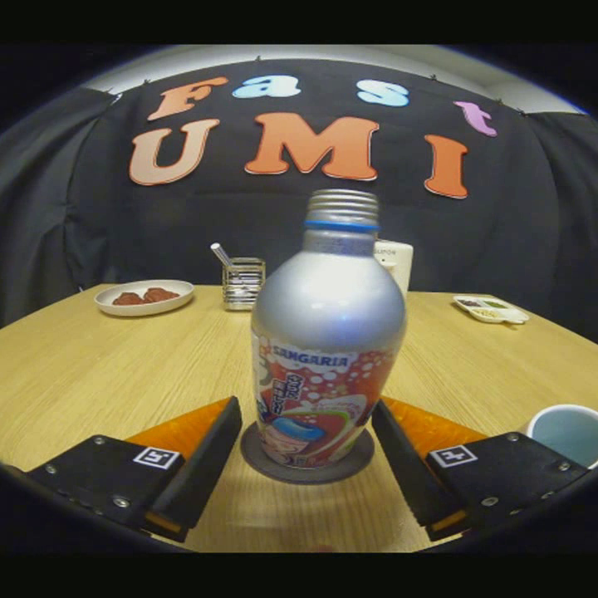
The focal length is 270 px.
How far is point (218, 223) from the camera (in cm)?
69.0
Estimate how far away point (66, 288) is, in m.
0.665
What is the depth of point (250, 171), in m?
0.636
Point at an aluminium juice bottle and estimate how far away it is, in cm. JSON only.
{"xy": [330, 333], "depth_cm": 9.9}
